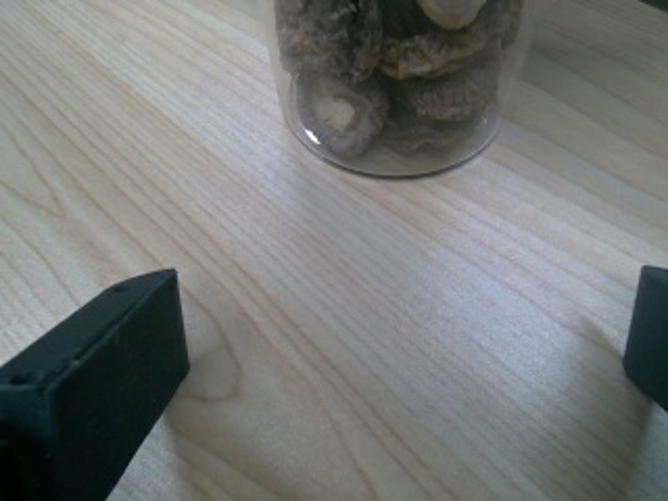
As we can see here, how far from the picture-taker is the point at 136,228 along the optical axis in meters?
0.114

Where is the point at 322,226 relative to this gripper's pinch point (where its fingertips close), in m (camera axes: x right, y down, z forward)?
(-0.018, -0.012, 0.000)

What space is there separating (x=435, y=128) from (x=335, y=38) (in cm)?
3.1

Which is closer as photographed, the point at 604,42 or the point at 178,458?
the point at 178,458

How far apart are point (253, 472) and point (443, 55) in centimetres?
9.0

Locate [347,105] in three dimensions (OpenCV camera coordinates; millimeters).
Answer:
(3, -33, 102)

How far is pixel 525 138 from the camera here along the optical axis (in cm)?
12.1

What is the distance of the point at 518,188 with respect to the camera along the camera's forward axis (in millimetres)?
113

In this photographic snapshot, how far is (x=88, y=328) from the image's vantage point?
2.52 inches

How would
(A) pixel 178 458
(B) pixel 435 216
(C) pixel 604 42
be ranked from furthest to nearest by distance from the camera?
1. (C) pixel 604 42
2. (B) pixel 435 216
3. (A) pixel 178 458

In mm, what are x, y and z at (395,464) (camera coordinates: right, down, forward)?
(12, 41, 87)

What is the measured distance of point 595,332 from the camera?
96mm

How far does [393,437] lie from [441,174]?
0.065m

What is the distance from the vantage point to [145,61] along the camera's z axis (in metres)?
0.142

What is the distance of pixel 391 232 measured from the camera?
0.110 m

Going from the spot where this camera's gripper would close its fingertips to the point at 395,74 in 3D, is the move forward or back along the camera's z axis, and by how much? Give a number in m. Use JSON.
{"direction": "back", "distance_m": 0.019}

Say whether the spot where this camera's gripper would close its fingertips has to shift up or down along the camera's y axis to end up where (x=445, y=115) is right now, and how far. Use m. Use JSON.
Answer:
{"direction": "up", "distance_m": 0.037}

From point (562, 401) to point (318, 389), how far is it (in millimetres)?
50

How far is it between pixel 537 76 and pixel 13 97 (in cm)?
15.4

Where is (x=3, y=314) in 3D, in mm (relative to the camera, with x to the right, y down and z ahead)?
(-74, 14, 106)

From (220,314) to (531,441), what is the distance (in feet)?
0.231

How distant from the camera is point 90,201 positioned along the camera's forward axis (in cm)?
11.9

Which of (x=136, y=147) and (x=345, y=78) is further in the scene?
(x=136, y=147)

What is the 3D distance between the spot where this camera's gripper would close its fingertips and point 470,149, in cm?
3.8

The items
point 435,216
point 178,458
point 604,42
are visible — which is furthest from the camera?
point 604,42

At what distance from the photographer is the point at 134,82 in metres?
0.138

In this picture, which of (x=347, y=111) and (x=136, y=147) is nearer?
(x=347, y=111)
